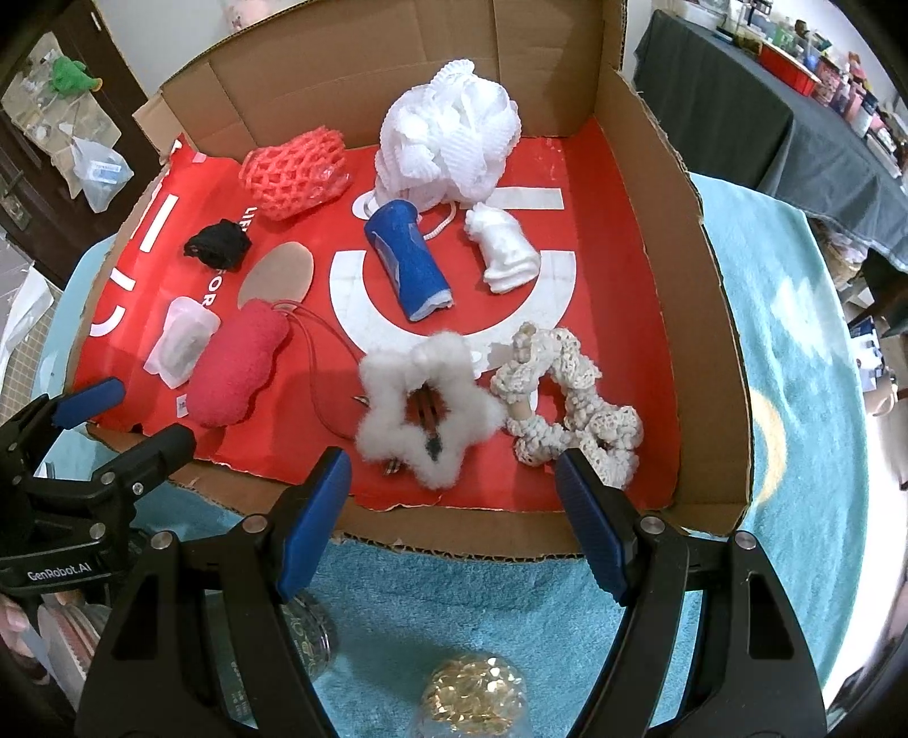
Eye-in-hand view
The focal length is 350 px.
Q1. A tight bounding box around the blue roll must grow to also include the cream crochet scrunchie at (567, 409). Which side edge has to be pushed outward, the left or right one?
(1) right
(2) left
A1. (1) right

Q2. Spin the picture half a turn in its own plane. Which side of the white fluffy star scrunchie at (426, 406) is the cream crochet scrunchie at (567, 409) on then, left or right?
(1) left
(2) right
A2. (1) left

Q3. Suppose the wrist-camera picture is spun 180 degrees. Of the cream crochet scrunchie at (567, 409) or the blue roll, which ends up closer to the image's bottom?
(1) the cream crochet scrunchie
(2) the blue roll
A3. (2) the blue roll

